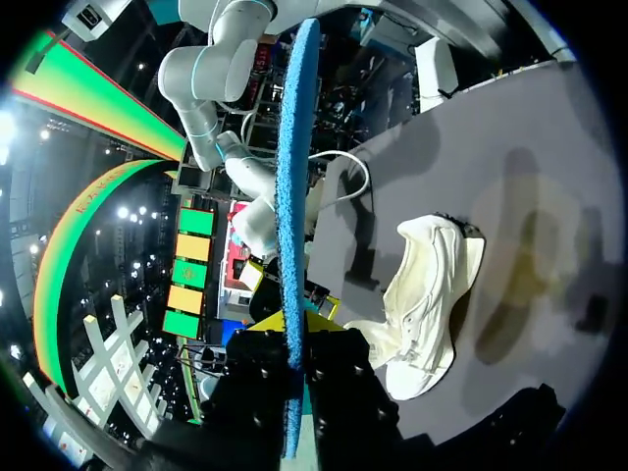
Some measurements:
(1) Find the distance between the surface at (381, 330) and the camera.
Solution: 24.5 centimeters, roughly.
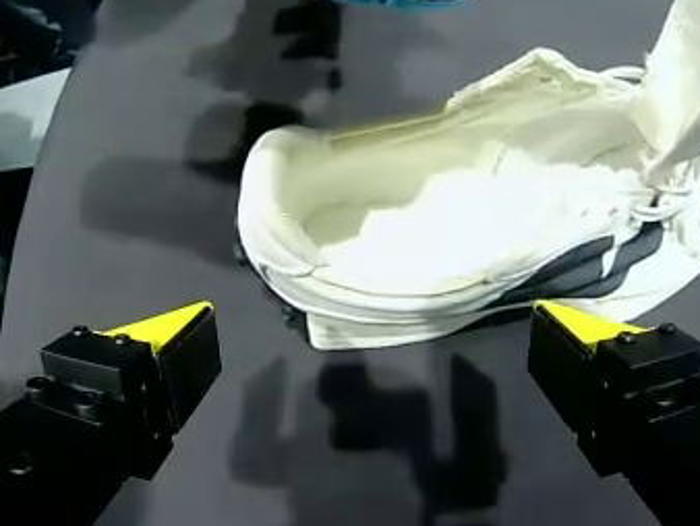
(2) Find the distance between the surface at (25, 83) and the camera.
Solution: 64.8 centimeters, roughly.
